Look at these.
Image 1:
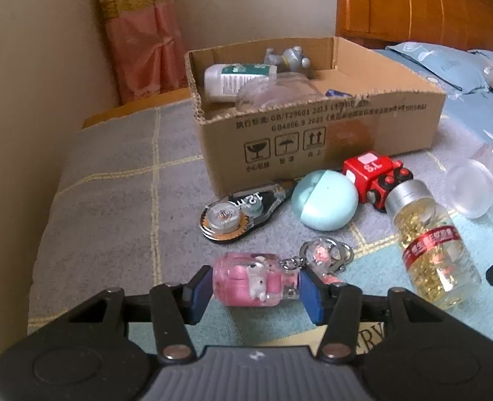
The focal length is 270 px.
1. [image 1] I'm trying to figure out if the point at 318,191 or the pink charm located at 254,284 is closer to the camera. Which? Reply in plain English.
Of the pink charm located at 254,284 and the point at 318,191, the one nearer the lens is the pink charm located at 254,284.
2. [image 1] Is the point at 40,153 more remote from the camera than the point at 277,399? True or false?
true
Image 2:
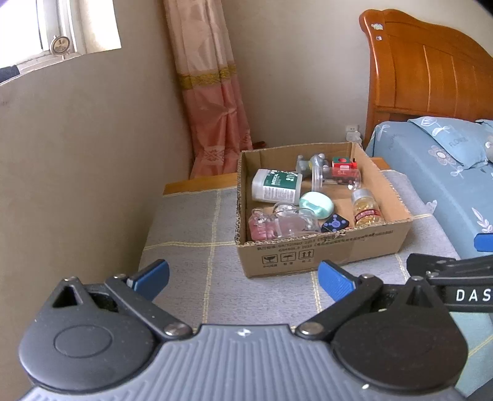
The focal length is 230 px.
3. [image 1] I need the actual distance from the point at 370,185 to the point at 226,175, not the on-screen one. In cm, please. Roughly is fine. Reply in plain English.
The vector from the point at 370,185 to the point at 226,175 has a length of 12 centimetres.
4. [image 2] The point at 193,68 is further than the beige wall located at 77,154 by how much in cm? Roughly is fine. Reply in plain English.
The additional distance from the camera to the point at 193,68, beyond the beige wall located at 77,154, is 41 centimetres.
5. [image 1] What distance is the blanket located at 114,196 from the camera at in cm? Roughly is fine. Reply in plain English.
The blanket located at 114,196 has a depth from the camera of 24 centimetres.
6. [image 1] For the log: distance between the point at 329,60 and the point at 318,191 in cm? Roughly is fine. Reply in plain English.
As the crow flies, the point at 329,60 to the point at 318,191 is 33 centimetres.
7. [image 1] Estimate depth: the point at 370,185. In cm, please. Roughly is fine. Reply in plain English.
The point at 370,185 appears at a camera distance of 21 centimetres.
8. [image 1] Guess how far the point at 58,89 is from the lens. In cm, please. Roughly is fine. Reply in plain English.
Measured from the camera, the point at 58,89 is 39 centimetres away.
